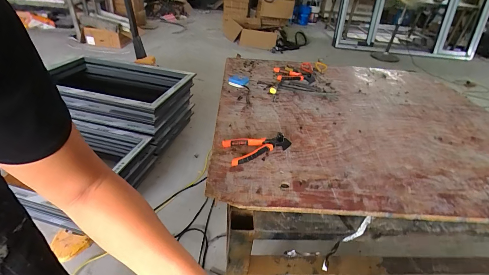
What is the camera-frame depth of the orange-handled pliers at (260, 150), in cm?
64.9
